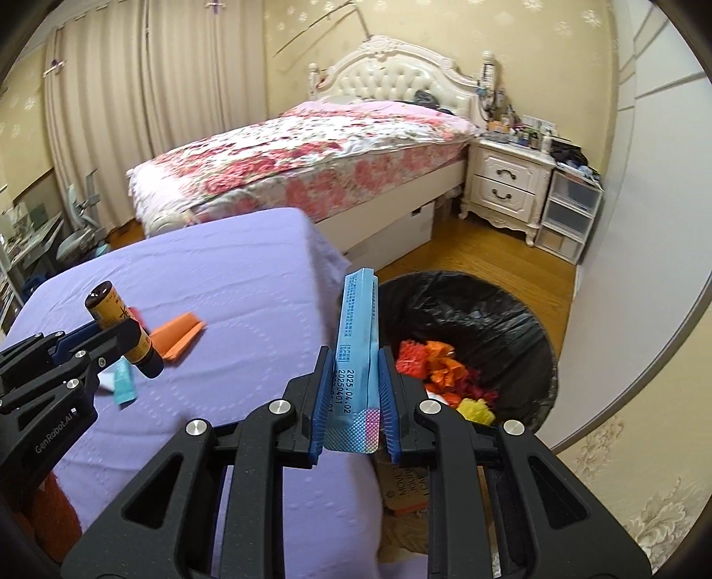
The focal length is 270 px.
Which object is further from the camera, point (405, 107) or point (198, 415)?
point (405, 107)

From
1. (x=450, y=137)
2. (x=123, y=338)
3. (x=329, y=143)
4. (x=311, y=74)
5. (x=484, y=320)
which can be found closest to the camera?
(x=123, y=338)

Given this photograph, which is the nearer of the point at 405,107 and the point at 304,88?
the point at 405,107

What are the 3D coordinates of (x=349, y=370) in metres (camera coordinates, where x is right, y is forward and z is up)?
(-0.003, 0.113, -0.035)

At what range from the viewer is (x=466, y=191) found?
1571 mm

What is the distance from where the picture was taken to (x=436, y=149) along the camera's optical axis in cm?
116.2

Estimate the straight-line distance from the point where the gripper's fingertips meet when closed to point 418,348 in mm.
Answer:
266

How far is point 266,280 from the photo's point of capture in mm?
279

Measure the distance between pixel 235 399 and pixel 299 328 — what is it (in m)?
0.082

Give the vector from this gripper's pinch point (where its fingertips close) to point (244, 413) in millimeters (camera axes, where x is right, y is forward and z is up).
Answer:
(-80, 38, -53)

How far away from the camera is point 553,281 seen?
3.950 feet

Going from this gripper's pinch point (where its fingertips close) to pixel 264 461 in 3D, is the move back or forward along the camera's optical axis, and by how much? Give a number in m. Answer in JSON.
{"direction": "back", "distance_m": 0.075}

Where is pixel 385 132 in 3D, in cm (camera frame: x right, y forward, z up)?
(12.1, 101.3, 64.7)

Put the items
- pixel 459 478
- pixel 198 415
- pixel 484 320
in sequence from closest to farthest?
1. pixel 459 478
2. pixel 198 415
3. pixel 484 320

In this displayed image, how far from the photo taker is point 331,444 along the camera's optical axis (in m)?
0.097

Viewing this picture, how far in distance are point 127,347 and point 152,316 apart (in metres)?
0.166

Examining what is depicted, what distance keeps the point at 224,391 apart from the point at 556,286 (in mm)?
1522

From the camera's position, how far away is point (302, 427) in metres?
0.072

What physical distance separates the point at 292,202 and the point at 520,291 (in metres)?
1.099

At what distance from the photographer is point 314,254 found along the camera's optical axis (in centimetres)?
34.4

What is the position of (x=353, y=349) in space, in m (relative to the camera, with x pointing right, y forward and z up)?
(-0.002, 0.118, -0.027)

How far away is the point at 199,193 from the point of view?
56.1cm

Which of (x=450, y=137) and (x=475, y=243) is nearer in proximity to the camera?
(x=450, y=137)

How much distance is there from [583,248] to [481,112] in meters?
1.130

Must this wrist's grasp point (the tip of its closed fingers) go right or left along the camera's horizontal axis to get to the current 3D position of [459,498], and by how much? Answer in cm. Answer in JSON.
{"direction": "right", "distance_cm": 2.1}

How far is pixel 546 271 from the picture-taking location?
4.160 ft

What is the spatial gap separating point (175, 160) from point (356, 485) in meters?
1.427
